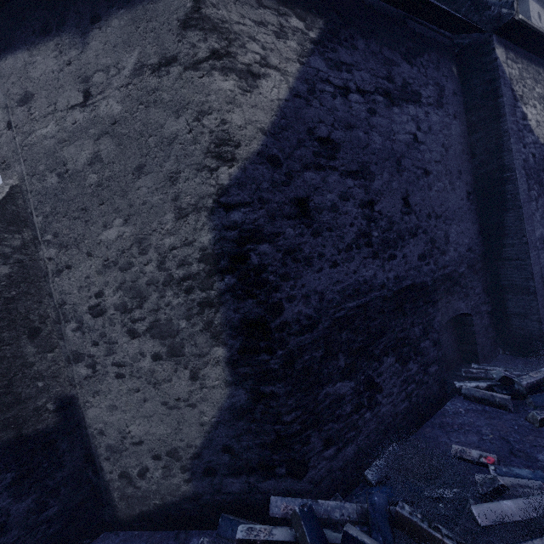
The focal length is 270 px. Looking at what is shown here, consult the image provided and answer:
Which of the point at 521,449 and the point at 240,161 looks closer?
the point at 240,161

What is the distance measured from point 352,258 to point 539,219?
5310 mm

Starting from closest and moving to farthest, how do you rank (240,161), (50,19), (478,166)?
(240,161) → (50,19) → (478,166)

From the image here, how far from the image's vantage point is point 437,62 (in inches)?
220

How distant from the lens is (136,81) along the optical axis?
3.28 meters

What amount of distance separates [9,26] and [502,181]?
28.7 feet

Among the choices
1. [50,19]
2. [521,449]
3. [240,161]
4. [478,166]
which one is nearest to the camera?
[240,161]

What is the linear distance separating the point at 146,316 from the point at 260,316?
1510 millimetres

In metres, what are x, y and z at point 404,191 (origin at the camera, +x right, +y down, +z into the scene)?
(2.30, -1.40, 4.73)

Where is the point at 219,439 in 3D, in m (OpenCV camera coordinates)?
(-0.67, 2.14, 3.47)

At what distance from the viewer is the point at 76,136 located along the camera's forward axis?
3.49 metres

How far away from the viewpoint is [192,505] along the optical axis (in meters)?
3.62

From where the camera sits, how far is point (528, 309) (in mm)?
5902

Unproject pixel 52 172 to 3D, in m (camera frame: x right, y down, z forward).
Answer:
(-2.91, -1.31, 3.60)

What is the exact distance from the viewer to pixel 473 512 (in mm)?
2732

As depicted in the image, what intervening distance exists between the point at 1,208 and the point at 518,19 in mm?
9353

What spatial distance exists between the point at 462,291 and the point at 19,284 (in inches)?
300

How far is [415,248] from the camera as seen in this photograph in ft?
15.8

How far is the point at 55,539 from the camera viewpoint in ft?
11.6

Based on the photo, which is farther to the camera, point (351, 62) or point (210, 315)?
point (351, 62)

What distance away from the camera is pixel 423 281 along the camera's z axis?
193 inches

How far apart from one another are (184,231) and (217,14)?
255cm

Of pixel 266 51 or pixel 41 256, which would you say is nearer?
pixel 266 51
